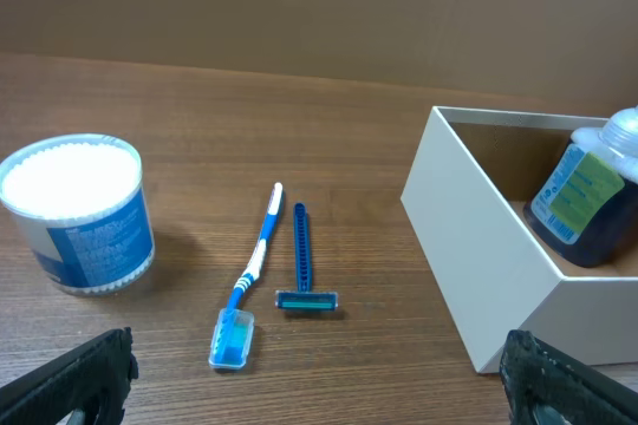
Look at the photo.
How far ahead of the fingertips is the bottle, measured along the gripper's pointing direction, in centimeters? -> Still 21.4 cm.
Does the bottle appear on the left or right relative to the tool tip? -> Pretty sure it's right.
